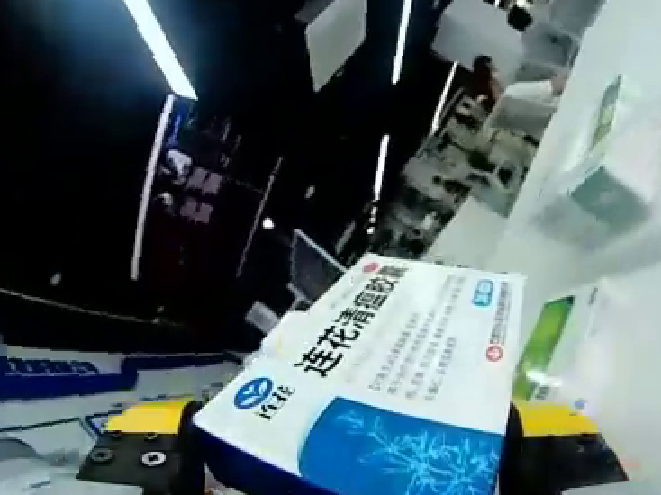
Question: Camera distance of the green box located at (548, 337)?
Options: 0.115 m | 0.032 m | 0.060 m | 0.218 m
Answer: 0.218 m

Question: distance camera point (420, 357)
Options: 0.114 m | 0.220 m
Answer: 0.114 m

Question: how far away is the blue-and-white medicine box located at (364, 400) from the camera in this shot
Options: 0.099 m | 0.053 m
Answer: 0.099 m

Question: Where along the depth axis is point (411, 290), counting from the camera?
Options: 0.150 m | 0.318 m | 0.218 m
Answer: 0.150 m

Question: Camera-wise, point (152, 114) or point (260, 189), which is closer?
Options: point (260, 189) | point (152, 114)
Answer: point (260, 189)

